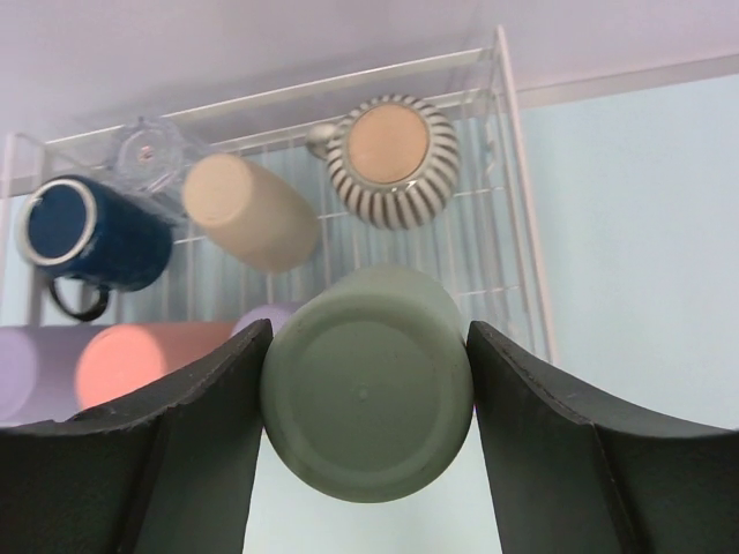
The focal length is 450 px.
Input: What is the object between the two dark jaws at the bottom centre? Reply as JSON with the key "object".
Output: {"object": "cup"}
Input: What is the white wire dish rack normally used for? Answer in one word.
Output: Drying
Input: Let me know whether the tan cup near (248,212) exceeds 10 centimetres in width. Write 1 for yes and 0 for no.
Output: 0
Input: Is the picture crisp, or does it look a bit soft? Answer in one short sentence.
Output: The picture looks a bit soft and slightly blurry.
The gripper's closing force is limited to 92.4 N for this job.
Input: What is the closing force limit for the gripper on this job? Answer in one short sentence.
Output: The closing force limit is 92.4 N.
